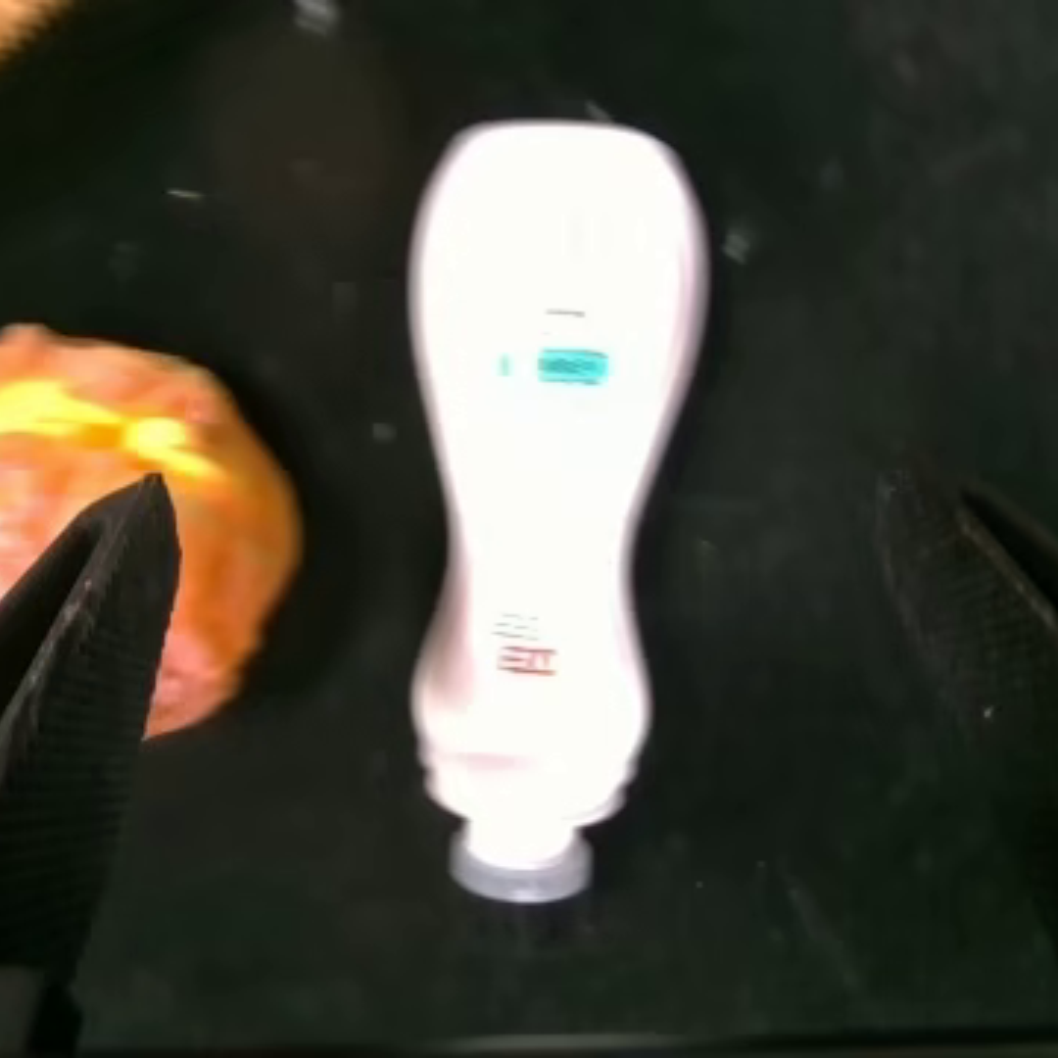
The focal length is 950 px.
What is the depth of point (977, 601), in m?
0.096
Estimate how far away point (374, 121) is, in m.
0.181
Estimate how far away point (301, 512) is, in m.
0.195
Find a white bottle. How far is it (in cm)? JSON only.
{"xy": [562, 265], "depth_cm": 15.2}
